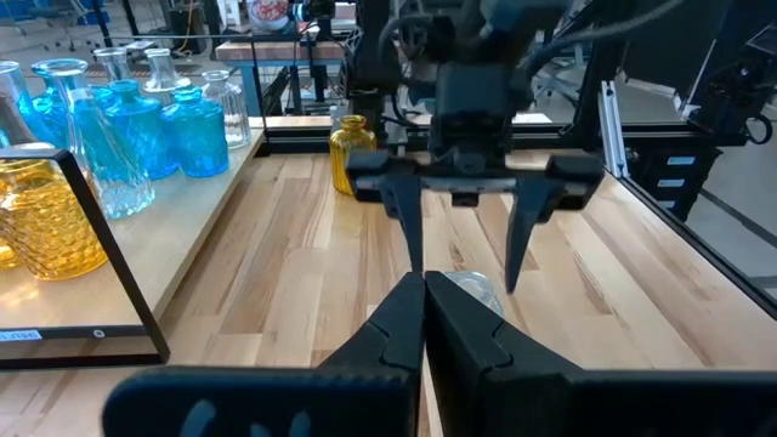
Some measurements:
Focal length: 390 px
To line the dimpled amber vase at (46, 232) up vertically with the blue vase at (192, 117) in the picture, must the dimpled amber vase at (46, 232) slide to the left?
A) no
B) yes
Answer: A) no
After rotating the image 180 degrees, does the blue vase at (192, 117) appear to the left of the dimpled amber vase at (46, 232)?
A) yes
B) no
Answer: A) yes
